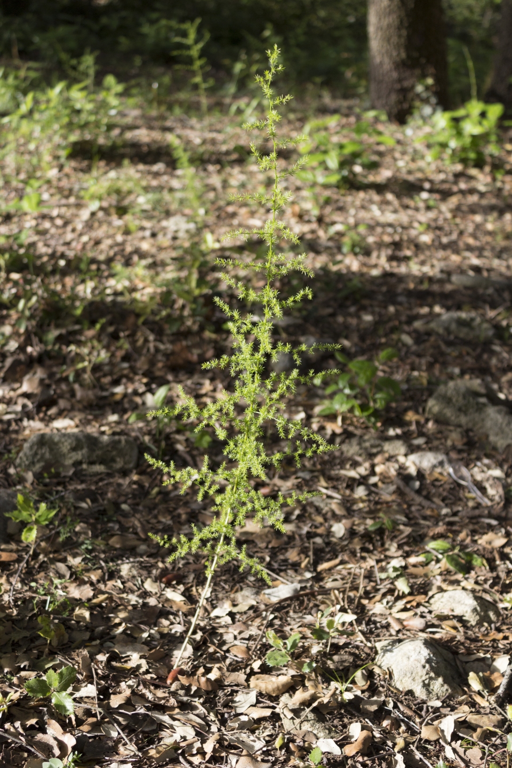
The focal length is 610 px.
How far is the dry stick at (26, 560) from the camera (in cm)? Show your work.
Opposite edges: (53, 531), (11, 607)
Physical size ≈ 34.2 cm
Size in the image = √((53 - 11)² + (607 - 531)²) = 87 px
Depth = focal length · physical size / size in the image = 610 · 34.2 / 87 = 239.8 cm
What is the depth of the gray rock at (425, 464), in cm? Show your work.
Opposite edges: (407, 460), (448, 460)
Physical size ≈ 21.6 cm
Size in the image = 448 - 407 = 41 px
Depth = focal length · physical size / size in the image = 610 · 21.6 / 41 = 321.4 cm
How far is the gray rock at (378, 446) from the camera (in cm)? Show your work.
Opposite edges: (340, 448), (405, 443)
Physical size ≈ 35.2 cm
Size in the image = √((405 - 340)² + (448 - 443)²) = 65 px
Depth = focal length · physical size / size in the image = 610 · 35.2 / 65 = 330.3 cm
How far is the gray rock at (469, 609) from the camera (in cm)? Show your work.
Opposite edges: (434, 594), (498, 618)
Physical size ≈ 26.9 cm
Size in the image = √((498 - 434)² + (618 - 594)²) = 68 px
Depth = focal length · physical size / size in the image = 610 · 26.9 / 68 = 241.3 cm
